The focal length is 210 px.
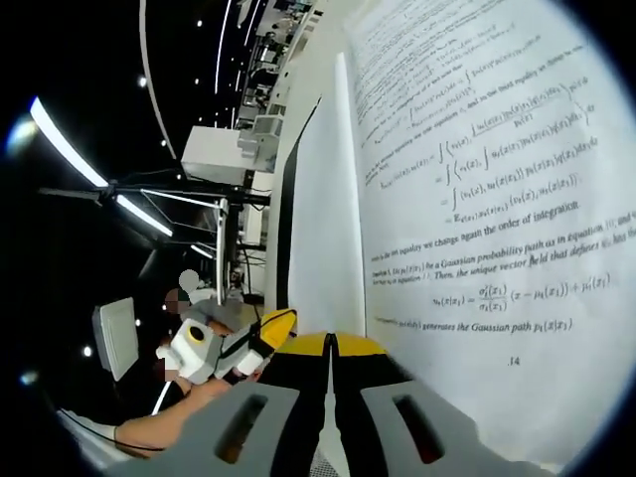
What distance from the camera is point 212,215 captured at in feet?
1.743

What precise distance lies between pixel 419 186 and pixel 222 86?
230.08 inches

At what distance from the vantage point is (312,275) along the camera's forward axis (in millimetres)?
188

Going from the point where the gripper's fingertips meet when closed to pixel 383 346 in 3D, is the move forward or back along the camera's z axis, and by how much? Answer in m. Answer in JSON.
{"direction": "back", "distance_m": 0.040}

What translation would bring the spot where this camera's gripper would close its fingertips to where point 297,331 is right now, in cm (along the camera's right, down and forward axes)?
(-3.7, 3.8, 9.5)

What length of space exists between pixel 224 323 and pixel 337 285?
1623mm

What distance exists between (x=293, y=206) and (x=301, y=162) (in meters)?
0.064

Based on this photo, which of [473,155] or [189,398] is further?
[189,398]

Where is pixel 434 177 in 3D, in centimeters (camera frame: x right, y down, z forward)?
(3.8, -2.3, 6.5)

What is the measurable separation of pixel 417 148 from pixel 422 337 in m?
0.071

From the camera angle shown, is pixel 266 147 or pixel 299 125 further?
pixel 266 147

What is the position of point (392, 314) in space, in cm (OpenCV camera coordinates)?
(2.7, 3.0, 8.2)

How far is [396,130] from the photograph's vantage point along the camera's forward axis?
8.4 cm

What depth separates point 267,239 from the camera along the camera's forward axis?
21.48 inches

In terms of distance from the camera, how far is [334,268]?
14.4 cm

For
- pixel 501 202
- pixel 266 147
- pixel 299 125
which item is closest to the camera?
pixel 501 202

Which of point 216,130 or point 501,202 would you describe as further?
point 216,130

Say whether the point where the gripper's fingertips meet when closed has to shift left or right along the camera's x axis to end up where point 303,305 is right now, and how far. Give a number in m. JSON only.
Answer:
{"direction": "left", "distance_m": 0.028}

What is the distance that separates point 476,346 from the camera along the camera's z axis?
4.1 centimetres

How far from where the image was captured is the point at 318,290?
17.2cm

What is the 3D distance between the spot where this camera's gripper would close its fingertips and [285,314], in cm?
11.8

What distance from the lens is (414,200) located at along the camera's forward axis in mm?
74

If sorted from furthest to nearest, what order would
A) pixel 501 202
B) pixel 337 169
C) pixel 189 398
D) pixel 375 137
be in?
pixel 189 398
pixel 337 169
pixel 375 137
pixel 501 202

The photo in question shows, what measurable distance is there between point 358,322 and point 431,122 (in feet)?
0.339

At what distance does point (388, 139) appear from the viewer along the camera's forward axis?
0.296 ft

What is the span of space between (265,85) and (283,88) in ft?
7.233

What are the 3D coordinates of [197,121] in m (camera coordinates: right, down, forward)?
(-3.101, -2.913, 3.700)
